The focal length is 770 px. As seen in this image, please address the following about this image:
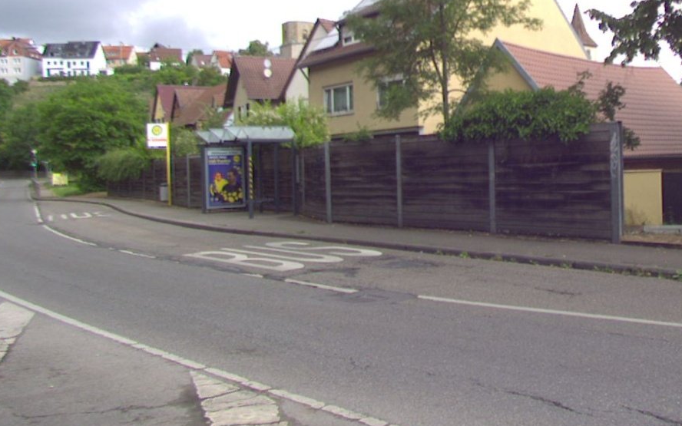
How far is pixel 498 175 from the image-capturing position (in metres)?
15.0

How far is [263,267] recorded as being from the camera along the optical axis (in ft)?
44.3

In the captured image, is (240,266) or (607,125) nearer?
(240,266)

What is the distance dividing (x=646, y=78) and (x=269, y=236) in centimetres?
2381

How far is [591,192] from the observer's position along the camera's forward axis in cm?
1299

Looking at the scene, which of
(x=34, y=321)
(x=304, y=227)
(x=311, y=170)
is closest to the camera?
(x=34, y=321)

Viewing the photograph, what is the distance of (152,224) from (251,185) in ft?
11.5

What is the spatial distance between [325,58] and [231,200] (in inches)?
504

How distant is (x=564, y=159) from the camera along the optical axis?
13.5 meters

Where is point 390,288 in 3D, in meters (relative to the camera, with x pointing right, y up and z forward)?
(0.69, -0.99, 10.41)

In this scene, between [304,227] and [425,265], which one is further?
[304,227]

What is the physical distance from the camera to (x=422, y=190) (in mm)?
16943

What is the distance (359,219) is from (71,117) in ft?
120

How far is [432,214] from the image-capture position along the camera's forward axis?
1673 centimetres

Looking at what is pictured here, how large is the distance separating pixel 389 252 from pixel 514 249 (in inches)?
102

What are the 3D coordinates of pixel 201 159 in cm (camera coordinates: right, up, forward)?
(-513, 203, 3050)

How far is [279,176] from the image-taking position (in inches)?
1019

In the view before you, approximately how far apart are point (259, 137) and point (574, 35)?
21.6 metres

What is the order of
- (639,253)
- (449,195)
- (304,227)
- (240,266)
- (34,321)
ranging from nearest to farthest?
1. (34,321)
2. (639,253)
3. (240,266)
4. (449,195)
5. (304,227)

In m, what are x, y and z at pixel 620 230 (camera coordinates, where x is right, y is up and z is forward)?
(4.75, -0.32, 12.56)

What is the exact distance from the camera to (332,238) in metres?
16.5

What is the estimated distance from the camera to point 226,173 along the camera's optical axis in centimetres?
2757

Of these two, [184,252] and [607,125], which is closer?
[607,125]
